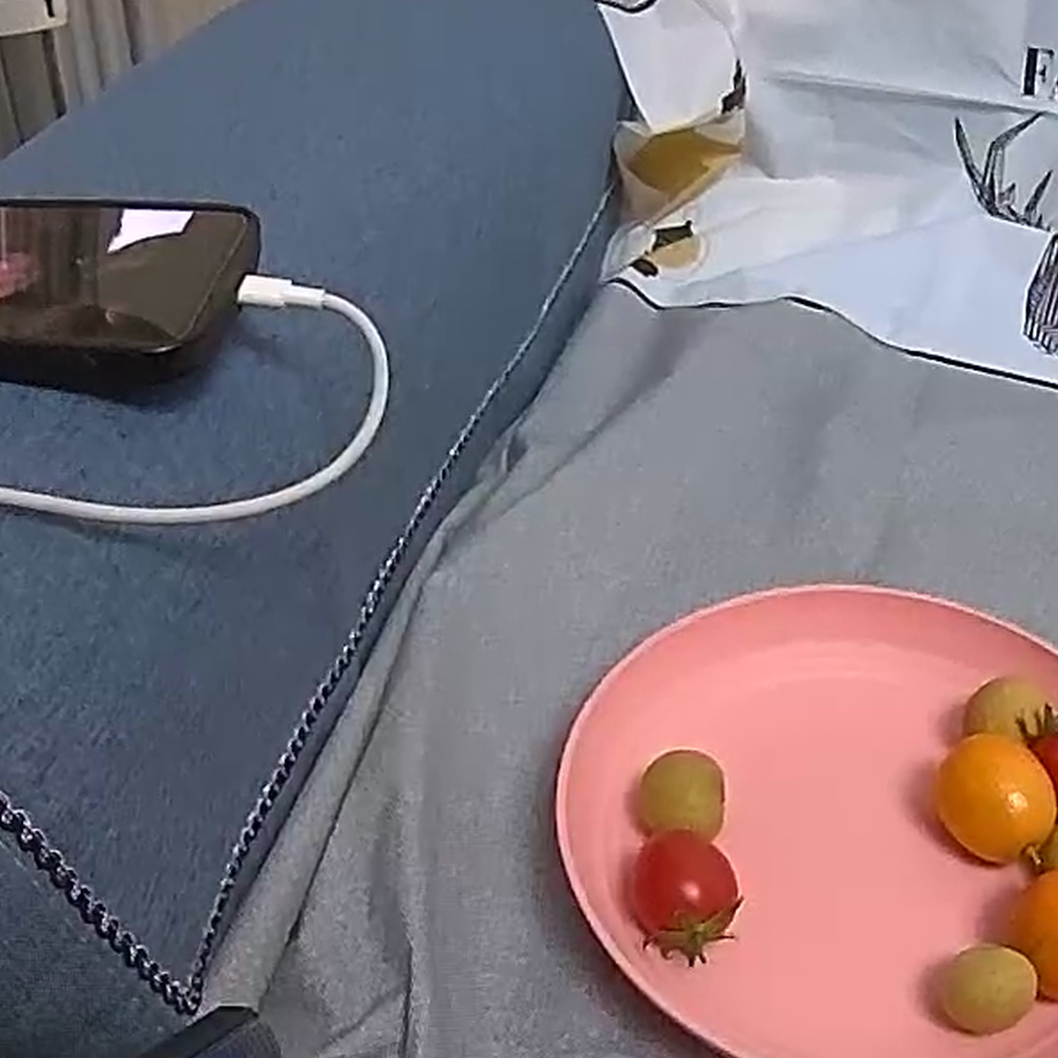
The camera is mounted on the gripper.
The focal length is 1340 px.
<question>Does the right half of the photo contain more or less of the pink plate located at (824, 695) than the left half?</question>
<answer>more</answer>
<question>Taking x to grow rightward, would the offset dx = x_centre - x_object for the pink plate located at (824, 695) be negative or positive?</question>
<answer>negative</answer>
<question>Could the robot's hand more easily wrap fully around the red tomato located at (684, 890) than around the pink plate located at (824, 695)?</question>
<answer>yes</answer>
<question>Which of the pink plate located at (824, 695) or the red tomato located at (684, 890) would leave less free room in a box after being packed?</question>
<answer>the pink plate</answer>
